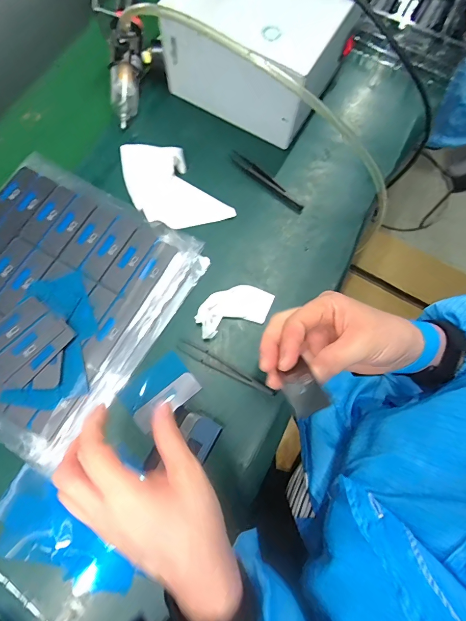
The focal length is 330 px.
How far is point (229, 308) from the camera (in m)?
0.351
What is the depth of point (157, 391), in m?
0.336
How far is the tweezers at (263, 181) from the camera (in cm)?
39.8
